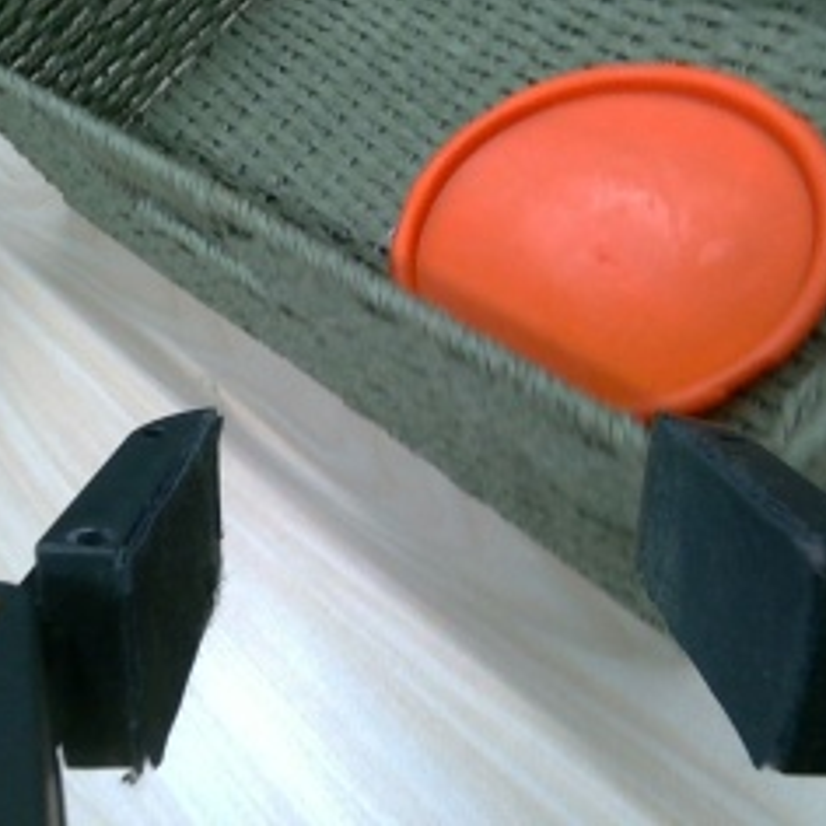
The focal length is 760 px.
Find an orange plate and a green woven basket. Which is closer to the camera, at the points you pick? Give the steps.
Orange plate: pixel (621, 225), depth ~ 26.9 cm
Green woven basket: pixel (229, 117), depth ~ 39.4 cm
Depths: 26.9 < 39.4
Closer to the camera: orange plate
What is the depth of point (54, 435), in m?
0.35
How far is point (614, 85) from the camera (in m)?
0.29
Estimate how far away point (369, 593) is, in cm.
26.1
